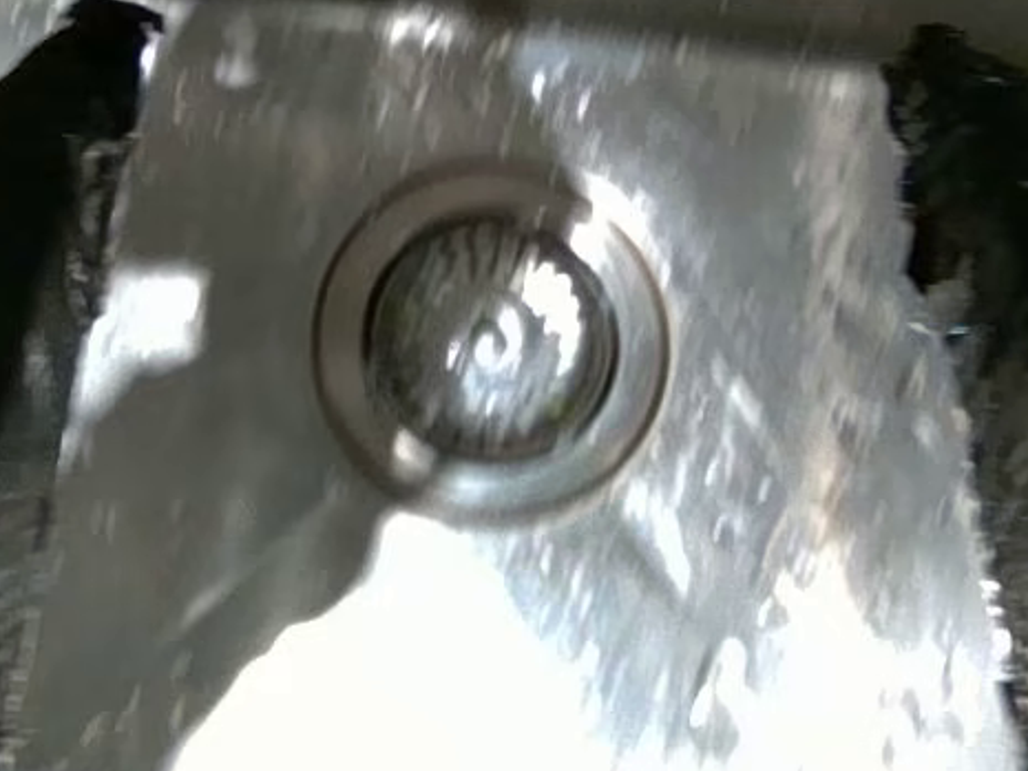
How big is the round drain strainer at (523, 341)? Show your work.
Physical span ~ 10.9 cm
Edge pixels: (317, 341), (664, 341)
Span in pixels = 664 - 317 = 347 px
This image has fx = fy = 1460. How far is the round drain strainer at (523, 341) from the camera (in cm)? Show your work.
Depth = focal length * physical span / span in pixels = 1460 * 10.9 / 347 = 45.9 cm
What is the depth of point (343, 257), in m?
0.458
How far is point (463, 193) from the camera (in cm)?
46.1
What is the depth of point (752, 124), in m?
0.466
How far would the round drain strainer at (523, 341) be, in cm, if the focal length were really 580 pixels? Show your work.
Depth = focal length * physical span / span in pixels = 580 * 10.9 / 347 = 18.2 cm
